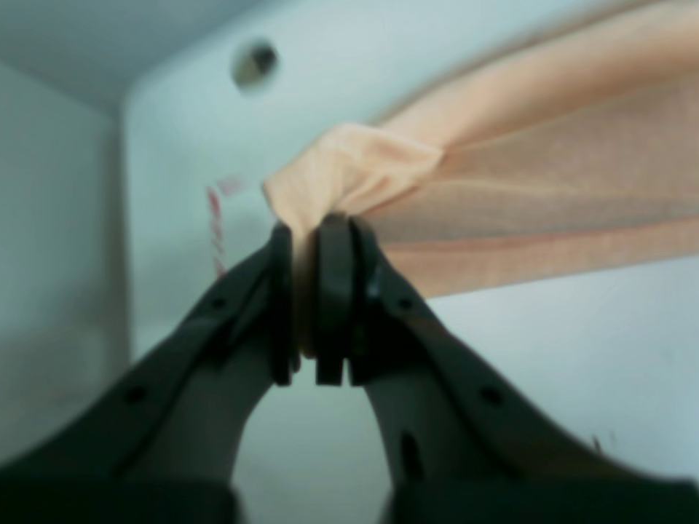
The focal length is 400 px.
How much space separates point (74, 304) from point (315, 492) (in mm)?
446

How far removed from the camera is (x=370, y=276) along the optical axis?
9.5cm

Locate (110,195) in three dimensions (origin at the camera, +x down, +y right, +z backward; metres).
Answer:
(-0.111, -0.399, -0.628)

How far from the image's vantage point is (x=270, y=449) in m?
0.37

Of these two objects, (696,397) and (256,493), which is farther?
(256,493)

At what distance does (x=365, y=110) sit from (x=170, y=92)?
299 mm

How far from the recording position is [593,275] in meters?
0.30

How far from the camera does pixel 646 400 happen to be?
0.899 feet

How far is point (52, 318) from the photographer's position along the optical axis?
519mm

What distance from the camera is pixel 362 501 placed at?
1.079ft

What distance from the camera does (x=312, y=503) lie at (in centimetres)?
34.5

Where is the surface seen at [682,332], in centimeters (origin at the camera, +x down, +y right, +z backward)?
(4.7, 21.7, -27.3)

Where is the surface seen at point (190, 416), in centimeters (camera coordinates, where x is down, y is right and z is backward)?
(2.6, -2.7, -6.4)

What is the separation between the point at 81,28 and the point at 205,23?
0.17 meters

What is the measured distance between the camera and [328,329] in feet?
0.31

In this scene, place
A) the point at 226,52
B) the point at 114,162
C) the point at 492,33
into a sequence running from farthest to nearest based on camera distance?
the point at 114,162
the point at 226,52
the point at 492,33

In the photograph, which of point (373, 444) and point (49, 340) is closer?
point (373, 444)

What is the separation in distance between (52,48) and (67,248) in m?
0.29

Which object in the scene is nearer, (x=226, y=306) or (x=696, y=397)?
(x=226, y=306)

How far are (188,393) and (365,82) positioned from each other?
0.39 m

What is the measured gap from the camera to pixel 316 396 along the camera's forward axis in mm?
362

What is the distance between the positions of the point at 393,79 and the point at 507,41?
100mm

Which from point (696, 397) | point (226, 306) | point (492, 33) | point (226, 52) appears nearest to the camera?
point (226, 306)
